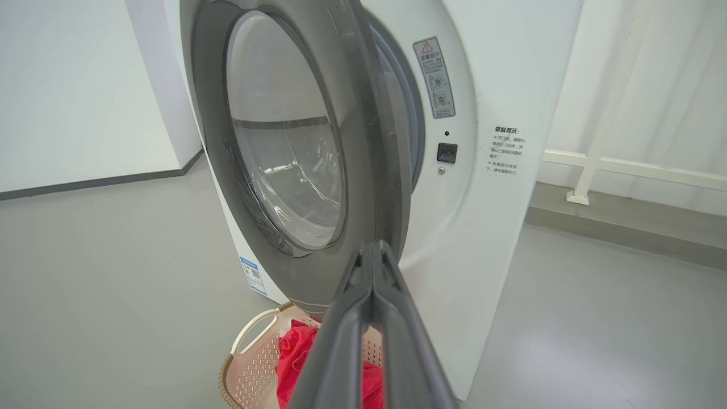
[request] What distance separates the surface at 100,124 from the camera? I need it in cm. Just the number.
[reply] 119.9
[request] Is the surface at 193,279 in excess of 200 cm from the lens?
[reply] No
[request] Distance from camera to the surface at 643,94 minus distance to the surface at 159,375: what is it? I need it in cm. Just the number.
[reply] 24.3
[request] When you look at this picture and think about how far things are from the camera, which would you say is nearer, the surface at 342,84 or the surface at 63,153?
[reply] surface at 342,84
[request] the depth at the surface at 472,278? I need it in cm. Just the number.
[reply] 34.2
